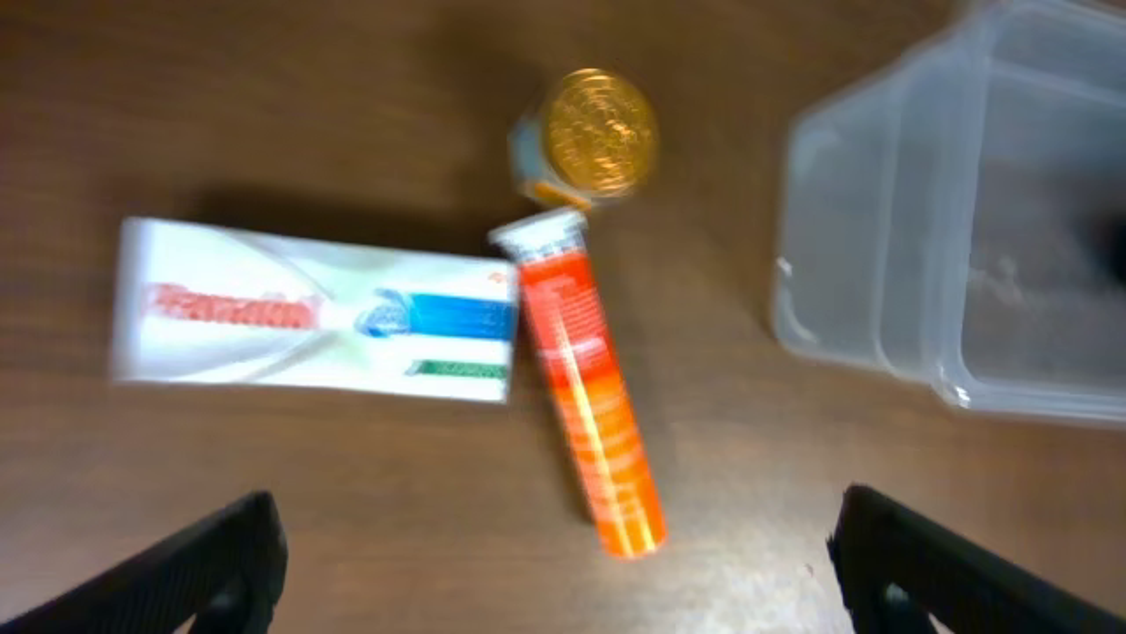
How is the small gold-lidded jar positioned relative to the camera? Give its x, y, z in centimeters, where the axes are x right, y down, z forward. (0.8, -6.0, 19.2)
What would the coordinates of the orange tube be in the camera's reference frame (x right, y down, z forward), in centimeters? (-0.8, -2.9, 20.8)
